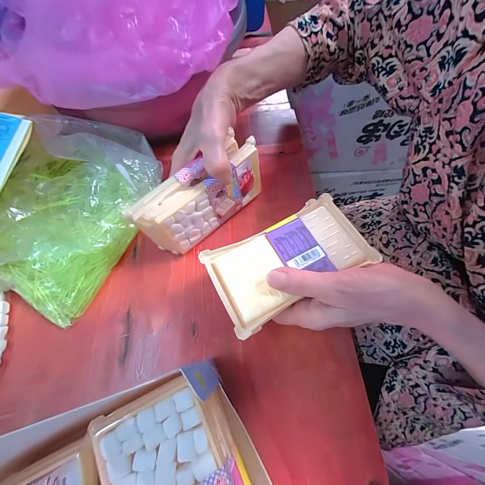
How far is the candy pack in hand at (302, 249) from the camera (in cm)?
21.2
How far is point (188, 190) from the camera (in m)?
0.235
